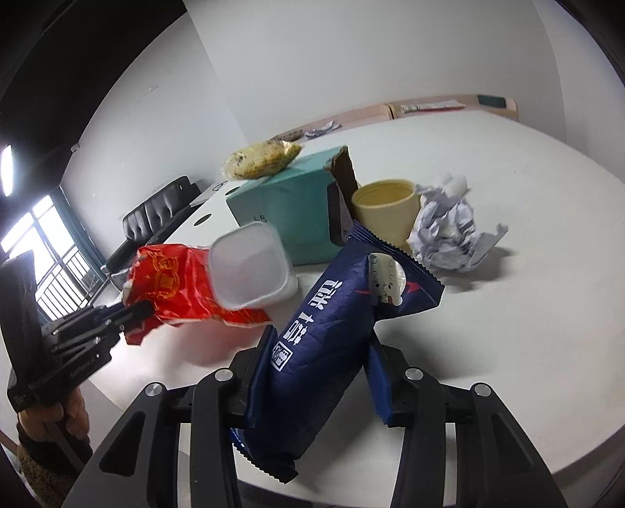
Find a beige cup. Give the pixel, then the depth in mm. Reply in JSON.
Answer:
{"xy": [387, 211], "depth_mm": 186}

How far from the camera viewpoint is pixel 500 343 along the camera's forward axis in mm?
112

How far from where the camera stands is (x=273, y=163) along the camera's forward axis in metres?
0.202

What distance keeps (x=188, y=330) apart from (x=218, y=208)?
0.444 meters

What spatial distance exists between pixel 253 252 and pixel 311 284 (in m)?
0.073

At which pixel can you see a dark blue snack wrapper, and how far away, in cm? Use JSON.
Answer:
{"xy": [324, 340], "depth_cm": 8.7}

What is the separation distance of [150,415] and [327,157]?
212 mm

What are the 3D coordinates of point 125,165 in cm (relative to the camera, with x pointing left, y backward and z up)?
(243.9, -213.3, 133.7)

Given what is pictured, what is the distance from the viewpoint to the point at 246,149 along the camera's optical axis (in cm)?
19.8

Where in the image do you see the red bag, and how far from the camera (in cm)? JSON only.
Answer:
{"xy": [176, 285], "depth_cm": 20.2}

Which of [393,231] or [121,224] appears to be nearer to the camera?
[393,231]

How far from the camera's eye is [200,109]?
163.4 cm

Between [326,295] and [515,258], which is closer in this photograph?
[326,295]

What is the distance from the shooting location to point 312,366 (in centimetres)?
8.4

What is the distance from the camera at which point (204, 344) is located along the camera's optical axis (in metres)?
0.206

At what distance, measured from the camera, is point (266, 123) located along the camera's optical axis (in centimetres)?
148.0

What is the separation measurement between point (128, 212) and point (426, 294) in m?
3.874

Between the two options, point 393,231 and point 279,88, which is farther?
point 279,88

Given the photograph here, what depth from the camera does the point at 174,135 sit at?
6.015 ft

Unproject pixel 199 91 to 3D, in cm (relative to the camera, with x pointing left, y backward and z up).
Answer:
(102.9, -151.1, 158.5)
